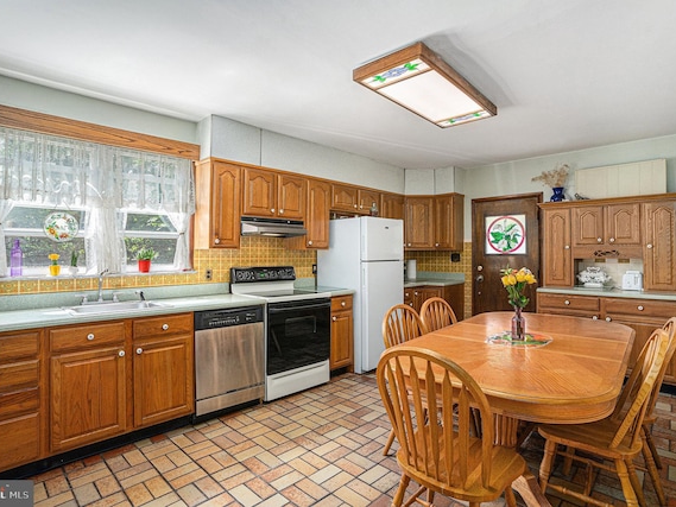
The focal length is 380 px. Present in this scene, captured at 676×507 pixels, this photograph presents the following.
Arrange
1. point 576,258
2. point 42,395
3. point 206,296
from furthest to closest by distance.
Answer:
1. point 576,258
2. point 206,296
3. point 42,395

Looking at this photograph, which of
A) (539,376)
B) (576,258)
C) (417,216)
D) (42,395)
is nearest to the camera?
(539,376)

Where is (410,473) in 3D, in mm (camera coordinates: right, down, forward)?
(289, 879, 1521)

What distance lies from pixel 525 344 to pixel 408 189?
3554 millimetres

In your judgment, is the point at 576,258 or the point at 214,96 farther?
the point at 576,258

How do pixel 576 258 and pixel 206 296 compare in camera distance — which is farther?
pixel 576 258

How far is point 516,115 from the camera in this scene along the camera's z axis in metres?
3.40

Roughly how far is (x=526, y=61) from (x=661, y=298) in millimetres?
2680

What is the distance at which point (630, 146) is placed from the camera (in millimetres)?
4257

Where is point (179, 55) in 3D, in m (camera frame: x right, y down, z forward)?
(-0.97, -1.22, 2.32)

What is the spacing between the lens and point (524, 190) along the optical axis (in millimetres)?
5021

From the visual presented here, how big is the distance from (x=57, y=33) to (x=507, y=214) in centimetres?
504

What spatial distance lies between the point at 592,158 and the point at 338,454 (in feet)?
14.3

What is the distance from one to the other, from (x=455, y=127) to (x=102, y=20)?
2944 mm

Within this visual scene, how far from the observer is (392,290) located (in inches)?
173

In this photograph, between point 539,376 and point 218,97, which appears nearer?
point 539,376

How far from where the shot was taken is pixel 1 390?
2090mm

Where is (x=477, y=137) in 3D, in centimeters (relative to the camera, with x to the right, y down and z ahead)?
(146, -122, 401)

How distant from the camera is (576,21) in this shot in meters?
2.04

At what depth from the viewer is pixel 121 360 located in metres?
2.53

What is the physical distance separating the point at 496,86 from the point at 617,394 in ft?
7.19

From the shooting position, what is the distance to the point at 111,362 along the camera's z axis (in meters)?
2.49

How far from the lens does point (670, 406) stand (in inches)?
129
